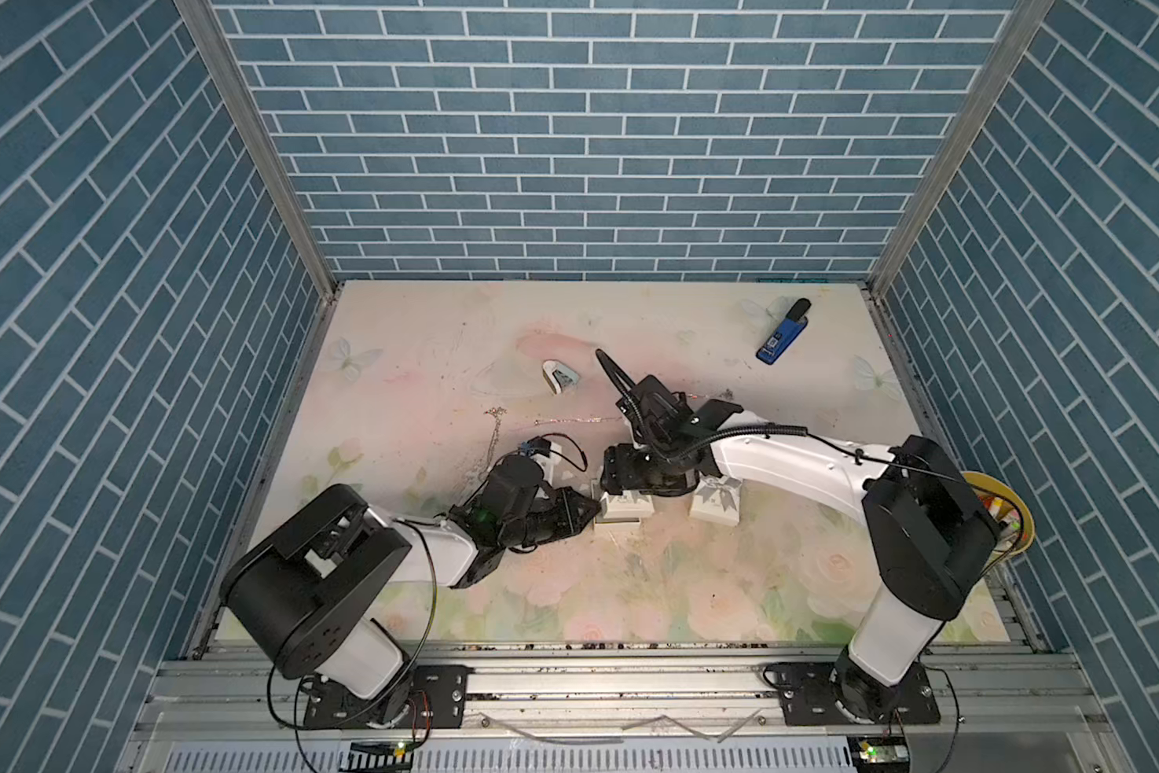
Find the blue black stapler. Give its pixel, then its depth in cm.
(794, 319), 112.1 cm
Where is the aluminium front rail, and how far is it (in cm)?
(1007, 696), 77.4 cm
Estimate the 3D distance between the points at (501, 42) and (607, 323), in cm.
54.0
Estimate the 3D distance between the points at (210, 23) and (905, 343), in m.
1.344
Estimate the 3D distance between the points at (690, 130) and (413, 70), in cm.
46.6
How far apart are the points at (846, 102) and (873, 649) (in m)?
0.813
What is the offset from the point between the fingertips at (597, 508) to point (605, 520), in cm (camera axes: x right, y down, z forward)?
1.1, 1.3, -1.6
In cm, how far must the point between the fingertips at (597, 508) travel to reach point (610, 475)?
10.8
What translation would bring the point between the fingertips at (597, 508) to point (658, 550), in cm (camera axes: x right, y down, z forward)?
9.2, 6.2, -0.4
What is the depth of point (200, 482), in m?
0.858
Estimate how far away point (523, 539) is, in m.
0.766
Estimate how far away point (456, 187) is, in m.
1.088
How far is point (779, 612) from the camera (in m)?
0.828
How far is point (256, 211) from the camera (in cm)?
101.5
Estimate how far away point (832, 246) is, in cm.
121.0
